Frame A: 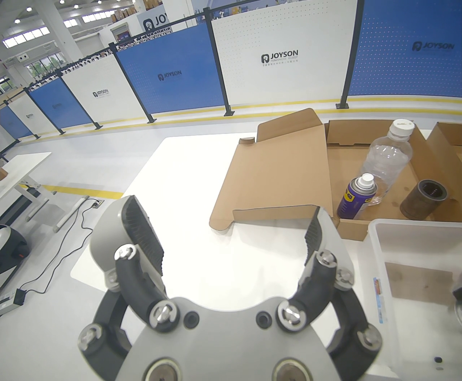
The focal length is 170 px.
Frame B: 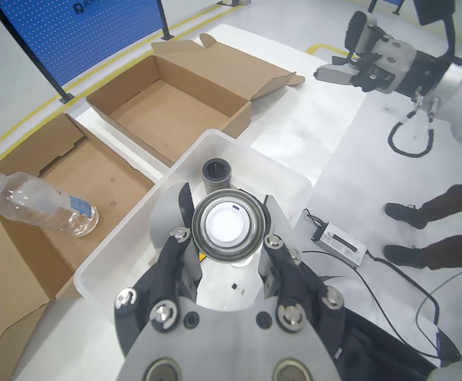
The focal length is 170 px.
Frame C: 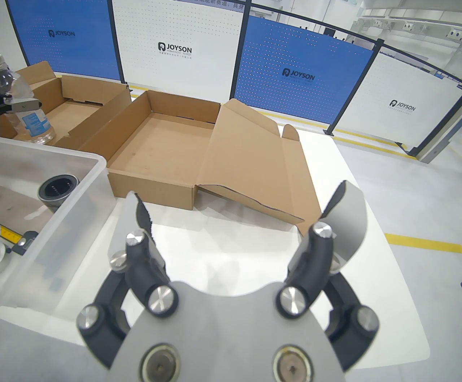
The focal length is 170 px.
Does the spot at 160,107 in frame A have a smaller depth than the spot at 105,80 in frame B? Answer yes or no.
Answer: no
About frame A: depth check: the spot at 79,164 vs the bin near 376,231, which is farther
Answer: the spot at 79,164
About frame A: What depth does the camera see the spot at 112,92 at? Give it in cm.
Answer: 283.2 centimeters
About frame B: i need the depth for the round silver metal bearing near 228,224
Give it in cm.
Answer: 10.9 centimeters
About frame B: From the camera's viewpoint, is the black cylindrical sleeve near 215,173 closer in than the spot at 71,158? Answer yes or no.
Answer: yes
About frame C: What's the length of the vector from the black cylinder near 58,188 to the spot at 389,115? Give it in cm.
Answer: 318.8 centimeters
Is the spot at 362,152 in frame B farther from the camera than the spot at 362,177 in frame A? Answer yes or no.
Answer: yes
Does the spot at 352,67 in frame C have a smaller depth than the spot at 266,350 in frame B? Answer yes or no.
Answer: no
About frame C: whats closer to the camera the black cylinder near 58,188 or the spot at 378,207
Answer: the black cylinder near 58,188
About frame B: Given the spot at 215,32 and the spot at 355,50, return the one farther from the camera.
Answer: the spot at 215,32
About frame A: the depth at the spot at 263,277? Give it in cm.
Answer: 32.8 centimeters
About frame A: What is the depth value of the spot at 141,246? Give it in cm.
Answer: 9.4 centimeters
